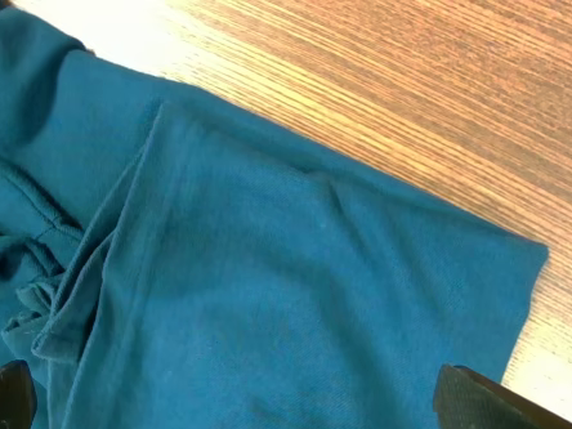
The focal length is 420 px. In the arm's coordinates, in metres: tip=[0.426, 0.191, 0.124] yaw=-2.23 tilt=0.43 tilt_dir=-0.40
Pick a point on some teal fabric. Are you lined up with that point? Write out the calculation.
Teal fabric: pixel (97, 229)
Where the gripper would land: (271, 295)
Offset right in the image ≈ -0.089 m
Offset up in the image ≈ 0.033 m
Image right, in the arm's axes = (cos(yaw), sin(yaw)) = (cos(-2.23), sin(-2.23)) = (-0.612, -0.790)
Image up, in the arm's axes = (-sin(yaw), cos(yaw)) = (0.790, -0.612)
Move = offset right × image right + offset up × image up = -0.089 × (-0.612, -0.790) + 0.033 × (0.790, -0.612) = (0.081, 0.050) m
Goal = tip + move = (0.426, 0.191) + (0.081, 0.050) = (0.507, 0.241) m
Distance to move = √(0.081² + 0.050²) = 0.095 m
Lined up (within 0.02 m)? 0.095 ≥ 0.02, so no
